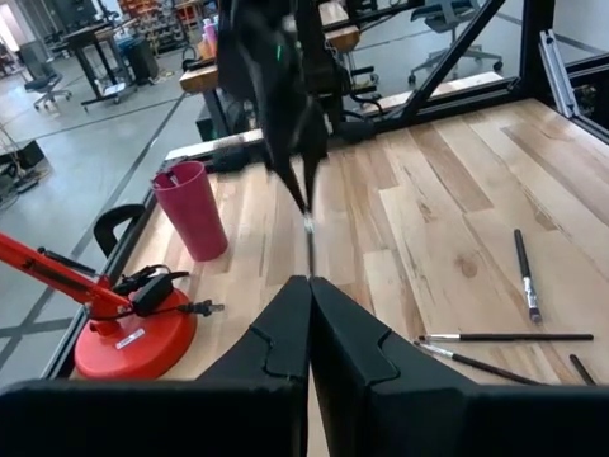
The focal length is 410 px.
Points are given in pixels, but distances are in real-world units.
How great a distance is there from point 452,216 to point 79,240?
249.8 centimetres

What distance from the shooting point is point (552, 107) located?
0.730m

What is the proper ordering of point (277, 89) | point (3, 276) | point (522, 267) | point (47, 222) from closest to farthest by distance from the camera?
point (277, 89) → point (522, 267) → point (3, 276) → point (47, 222)

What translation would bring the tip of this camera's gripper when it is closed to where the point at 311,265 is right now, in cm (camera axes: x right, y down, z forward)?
(0.6, 2.7, 41.4)

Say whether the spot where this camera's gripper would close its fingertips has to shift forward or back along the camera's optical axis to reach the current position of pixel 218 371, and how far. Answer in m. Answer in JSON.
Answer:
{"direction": "back", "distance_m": 0.050}

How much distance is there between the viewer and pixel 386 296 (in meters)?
0.463

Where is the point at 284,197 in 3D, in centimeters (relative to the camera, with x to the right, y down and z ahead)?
(-3.4, -5.2, 69.4)

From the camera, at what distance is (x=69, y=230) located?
2608 millimetres

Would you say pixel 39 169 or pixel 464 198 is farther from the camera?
pixel 39 169

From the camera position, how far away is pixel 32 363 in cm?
171.0

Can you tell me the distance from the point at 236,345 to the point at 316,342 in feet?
0.080

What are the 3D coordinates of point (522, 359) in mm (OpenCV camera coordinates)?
(188, 114, 369)

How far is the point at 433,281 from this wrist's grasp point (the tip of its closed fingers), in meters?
0.385

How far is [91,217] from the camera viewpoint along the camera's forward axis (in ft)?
8.770

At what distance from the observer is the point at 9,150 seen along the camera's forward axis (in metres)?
3.537

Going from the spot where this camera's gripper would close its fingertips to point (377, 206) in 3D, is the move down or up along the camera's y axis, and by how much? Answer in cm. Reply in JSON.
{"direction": "up", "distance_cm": 5.2}

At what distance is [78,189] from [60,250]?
877 millimetres

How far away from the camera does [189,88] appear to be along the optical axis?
5.584 feet

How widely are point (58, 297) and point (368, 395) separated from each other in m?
2.438

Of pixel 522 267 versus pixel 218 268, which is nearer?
pixel 522 267

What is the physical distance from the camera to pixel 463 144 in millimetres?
701

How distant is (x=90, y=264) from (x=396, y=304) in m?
2.204

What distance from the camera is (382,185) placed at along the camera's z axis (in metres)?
0.653

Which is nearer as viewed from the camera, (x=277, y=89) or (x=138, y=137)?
(x=277, y=89)

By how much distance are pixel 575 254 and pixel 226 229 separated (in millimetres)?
458

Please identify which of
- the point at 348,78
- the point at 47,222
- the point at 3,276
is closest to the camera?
the point at 348,78

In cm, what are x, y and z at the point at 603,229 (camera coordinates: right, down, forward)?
(32.7, 0.1, 47.6)
